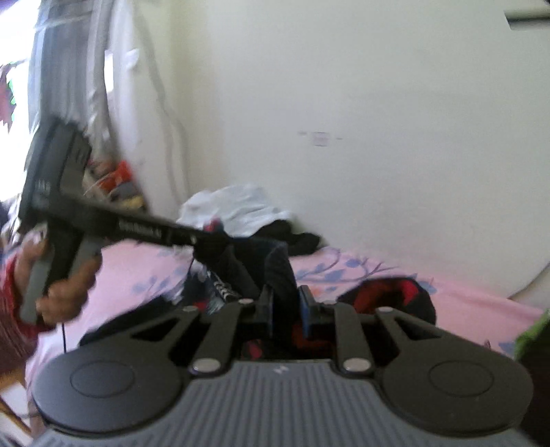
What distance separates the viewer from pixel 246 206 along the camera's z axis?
55.6 centimetres

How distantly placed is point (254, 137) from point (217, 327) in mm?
503

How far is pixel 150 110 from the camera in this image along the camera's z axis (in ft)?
2.181

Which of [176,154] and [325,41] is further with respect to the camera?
[176,154]

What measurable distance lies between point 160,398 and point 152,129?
84.0cm

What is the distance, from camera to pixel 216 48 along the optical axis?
494 millimetres

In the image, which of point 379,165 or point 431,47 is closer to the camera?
point 431,47

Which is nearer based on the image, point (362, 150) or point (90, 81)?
point (362, 150)

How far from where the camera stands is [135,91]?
616 mm

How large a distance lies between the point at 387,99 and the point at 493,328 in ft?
1.154

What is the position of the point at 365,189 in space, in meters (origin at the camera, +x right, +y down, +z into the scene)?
(0.130, -0.067, 0.388)

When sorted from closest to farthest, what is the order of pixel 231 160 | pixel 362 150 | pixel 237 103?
1. pixel 362 150
2. pixel 237 103
3. pixel 231 160

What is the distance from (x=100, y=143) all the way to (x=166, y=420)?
125.2 centimetres

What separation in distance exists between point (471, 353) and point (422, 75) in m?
0.336

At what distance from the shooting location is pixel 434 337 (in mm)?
66

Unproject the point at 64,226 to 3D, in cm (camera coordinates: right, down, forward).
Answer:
(-16.9, -0.4, 14.3)

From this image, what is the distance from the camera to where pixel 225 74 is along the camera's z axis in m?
0.507

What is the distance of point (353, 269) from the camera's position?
42.5cm

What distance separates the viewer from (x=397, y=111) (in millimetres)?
298

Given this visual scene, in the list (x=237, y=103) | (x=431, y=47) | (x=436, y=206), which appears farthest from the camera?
(x=237, y=103)

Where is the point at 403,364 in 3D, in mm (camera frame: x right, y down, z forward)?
(30, 33, 52)

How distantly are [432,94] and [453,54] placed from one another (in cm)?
6.7

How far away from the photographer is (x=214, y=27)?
468 millimetres
